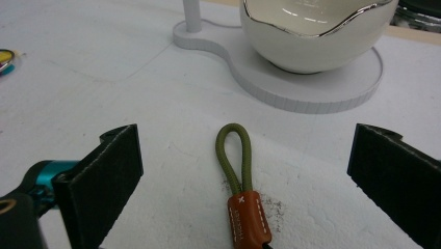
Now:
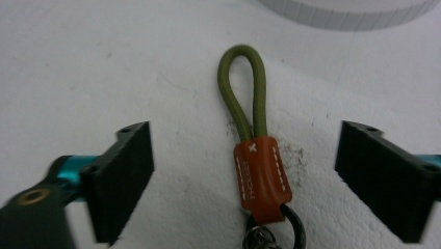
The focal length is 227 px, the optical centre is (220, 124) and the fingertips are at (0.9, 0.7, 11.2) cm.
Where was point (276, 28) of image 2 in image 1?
[259, 111]
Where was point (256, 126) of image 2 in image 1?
[244, 183]
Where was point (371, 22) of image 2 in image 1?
[326, 108]
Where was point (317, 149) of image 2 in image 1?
[292, 202]
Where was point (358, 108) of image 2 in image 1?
[321, 170]
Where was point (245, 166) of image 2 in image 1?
[236, 214]
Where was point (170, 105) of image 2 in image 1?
[178, 167]
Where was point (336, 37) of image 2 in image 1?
[302, 118]
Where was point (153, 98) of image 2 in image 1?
[166, 161]
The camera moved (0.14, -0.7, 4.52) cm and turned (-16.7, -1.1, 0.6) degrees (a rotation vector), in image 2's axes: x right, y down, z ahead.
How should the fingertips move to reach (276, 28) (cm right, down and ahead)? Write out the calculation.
Same point in image 1: (259, 111)
Lens distortion: small
Without the rotation = (259, 111) rotated by (16.7, 1.1, -0.6) degrees = (266, 41)
Disparity in y = 41 − 28 = 13 px
Pixels from centre = 41 − 124 = -83 px
Depth = (focal length × move down − pixels from centre × move ahead) ÷ disparity = (227 × (-0.7) − (-83) × 4.52) ÷ 13 = (-158.9 − (-375.16)) ÷ 13 = 216.26 ÷ 13 = 16.6 cm
Right of the camera = (x − centre x) × depth ÷ focal length = (276 − 220) × 16.6 ÷ 227 = 4.1 cm
Down from the camera = (y − centre y) × depth ÷ focal length = (28 − 124) × 16.6 ÷ 227 = -7.0 cm
Offset = (right, down, depth) − fingertips = (4.1, -7.0, 16.6) − (0.9, 0.7, 11.2) = (3.2, -7.7, 5.4) cm
Between the fingers? no
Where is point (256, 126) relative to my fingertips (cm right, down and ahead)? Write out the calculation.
Same point in image 1: (244, 183)
Lens distortion: small, but the shift is too small to rely on once the turn is undone
Estimated depth ≈ 12.4 cm
Right of the camera = (x − centre x) × depth ÷ focal length = (256 − 220) × 12.4 ÷ 227 = 2.0 cm
Down from the camera = (y − centre y) × depth ÷ focal length = (126 − 124) × 12.4 ÷ 227 = 0.1 cm
Offset = (right, down, depth) − fingertips = (2.0, 0.1, 12.4) − (0.9, 0.7, 11.2) = (1.1, -0.6, 1.2) cm
Between the fingers? maybe
